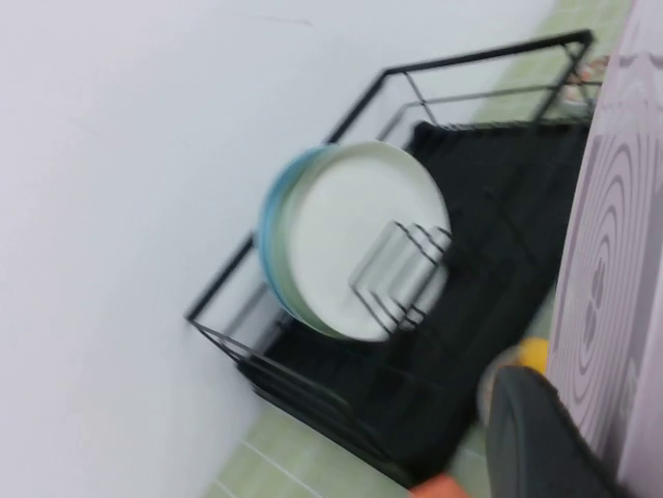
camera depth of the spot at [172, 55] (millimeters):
636
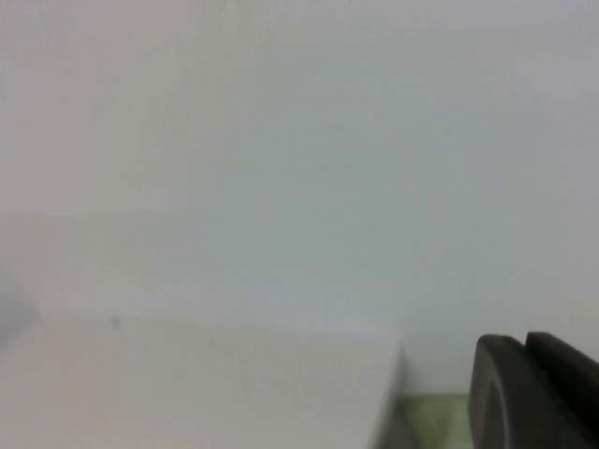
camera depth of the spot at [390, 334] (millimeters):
706
